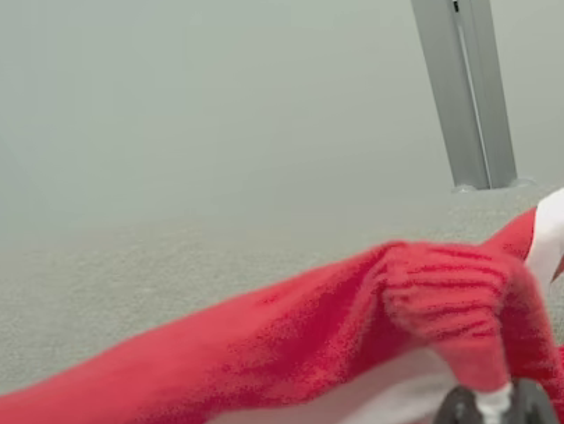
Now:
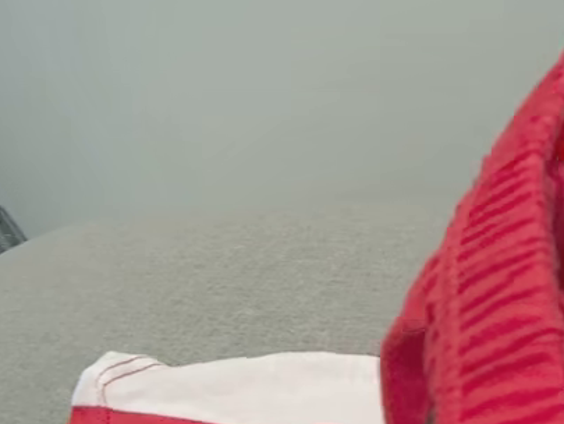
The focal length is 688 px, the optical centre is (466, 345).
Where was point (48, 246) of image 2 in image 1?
out of view
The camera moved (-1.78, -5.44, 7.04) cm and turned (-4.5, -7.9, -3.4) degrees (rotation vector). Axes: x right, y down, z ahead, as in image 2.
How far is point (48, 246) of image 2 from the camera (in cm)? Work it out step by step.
In image 1: out of view, so can't triangulate
Estimated depth ≈ 50.1 cm
